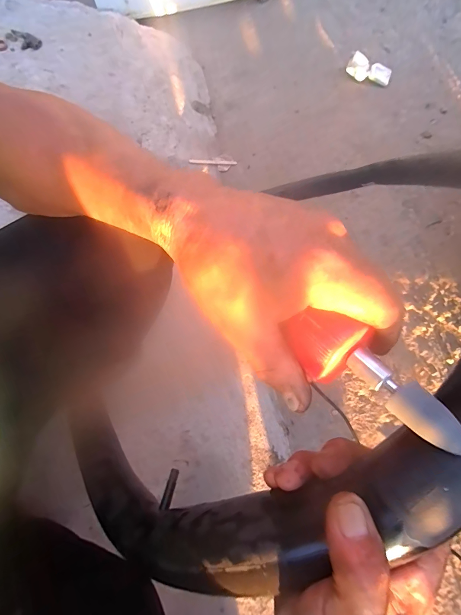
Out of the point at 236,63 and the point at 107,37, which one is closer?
the point at 107,37

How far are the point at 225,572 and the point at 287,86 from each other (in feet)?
3.929

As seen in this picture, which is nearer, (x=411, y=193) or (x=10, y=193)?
(x=10, y=193)

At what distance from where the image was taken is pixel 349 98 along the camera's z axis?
0.984m

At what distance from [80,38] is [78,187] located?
3.385ft

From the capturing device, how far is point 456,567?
60.0 centimetres

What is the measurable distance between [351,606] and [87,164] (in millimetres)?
273

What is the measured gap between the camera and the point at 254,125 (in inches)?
37.52

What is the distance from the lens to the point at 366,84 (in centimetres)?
100.3

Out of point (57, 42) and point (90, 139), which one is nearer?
point (90, 139)

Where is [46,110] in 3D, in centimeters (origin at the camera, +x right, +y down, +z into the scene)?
(-13.1, -14.0, 23.0)

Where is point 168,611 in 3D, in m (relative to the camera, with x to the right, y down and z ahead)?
(-0.100, 0.491, 0.521)

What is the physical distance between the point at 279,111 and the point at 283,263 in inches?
39.35

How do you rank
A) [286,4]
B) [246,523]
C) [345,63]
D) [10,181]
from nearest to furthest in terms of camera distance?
[246,523] → [10,181] → [345,63] → [286,4]

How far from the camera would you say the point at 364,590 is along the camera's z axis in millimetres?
137

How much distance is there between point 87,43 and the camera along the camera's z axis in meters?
0.920

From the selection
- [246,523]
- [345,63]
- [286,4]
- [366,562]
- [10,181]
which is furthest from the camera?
[286,4]

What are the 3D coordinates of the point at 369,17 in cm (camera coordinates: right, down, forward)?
(47.8, -99.4, 110.6)

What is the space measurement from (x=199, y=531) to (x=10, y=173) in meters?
0.282

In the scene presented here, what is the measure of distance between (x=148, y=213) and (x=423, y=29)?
143.6 cm

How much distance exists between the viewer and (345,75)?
1013mm

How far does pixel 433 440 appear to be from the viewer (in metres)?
0.147

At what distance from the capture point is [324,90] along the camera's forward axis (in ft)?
3.254
